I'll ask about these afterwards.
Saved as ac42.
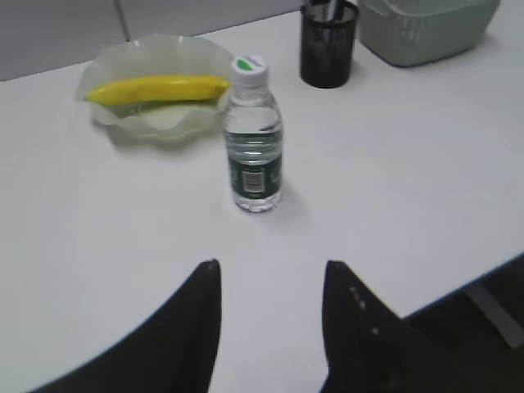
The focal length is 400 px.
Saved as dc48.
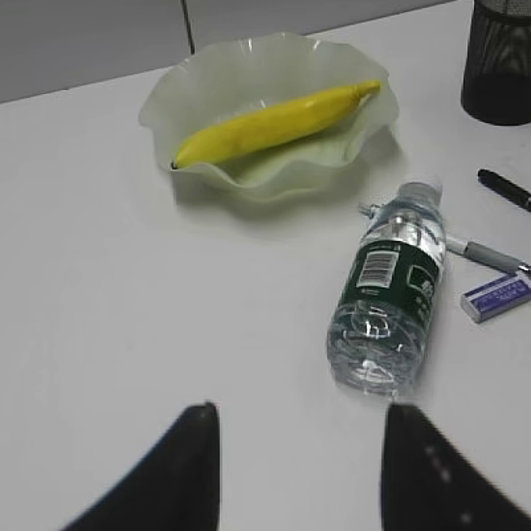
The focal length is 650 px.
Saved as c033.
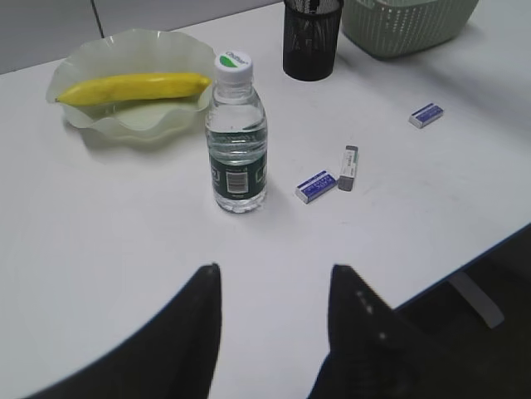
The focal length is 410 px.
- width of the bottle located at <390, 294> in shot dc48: 6 centimetres
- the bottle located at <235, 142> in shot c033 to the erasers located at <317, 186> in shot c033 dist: 13 centimetres
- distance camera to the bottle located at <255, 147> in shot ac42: 38 centimetres
